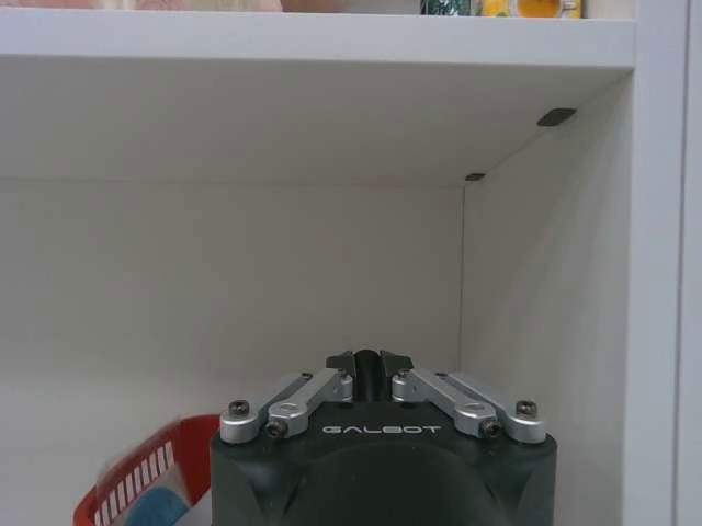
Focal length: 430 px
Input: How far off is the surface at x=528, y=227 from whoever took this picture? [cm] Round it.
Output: 25 centimetres
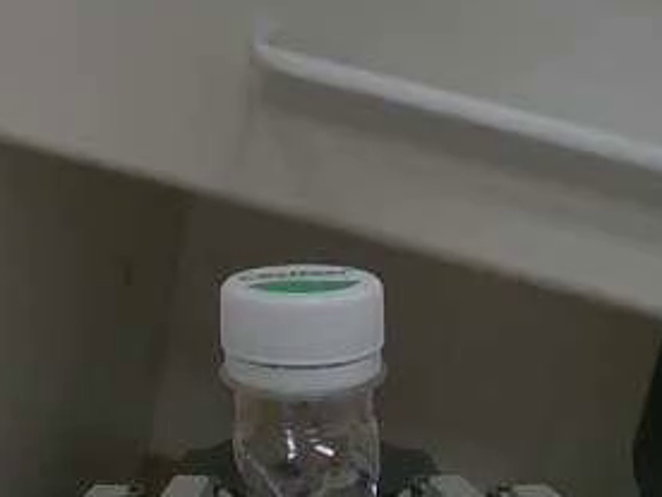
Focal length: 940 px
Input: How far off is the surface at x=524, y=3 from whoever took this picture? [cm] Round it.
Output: 34 centimetres
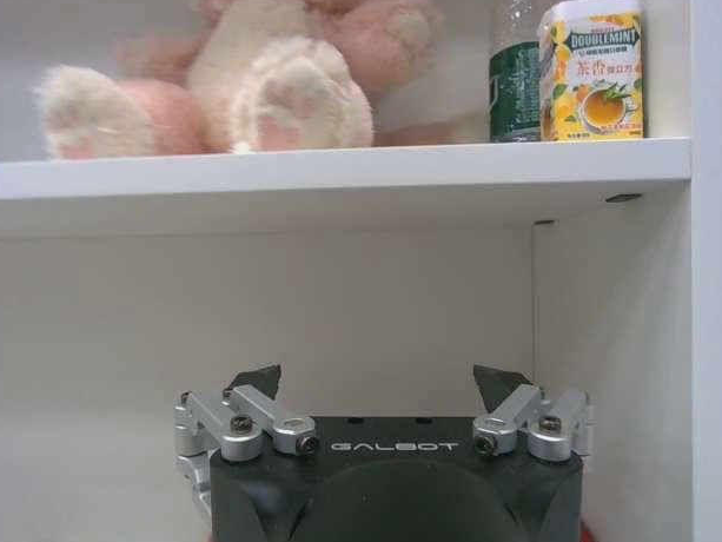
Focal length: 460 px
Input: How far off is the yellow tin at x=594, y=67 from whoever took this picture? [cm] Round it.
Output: 23 centimetres
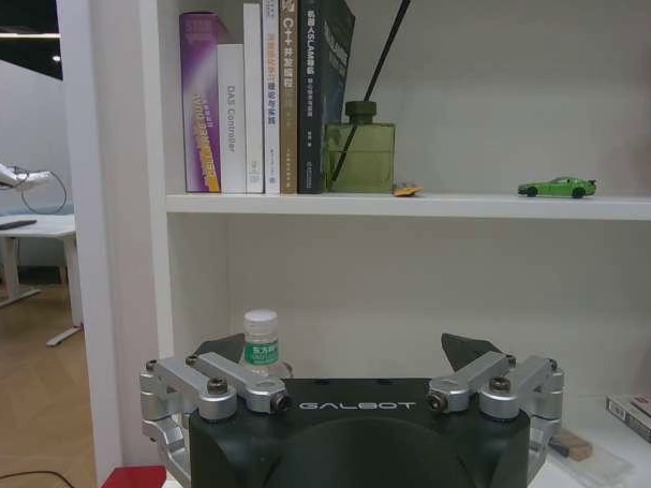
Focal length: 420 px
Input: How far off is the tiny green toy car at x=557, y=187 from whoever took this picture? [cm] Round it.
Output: 49 centimetres
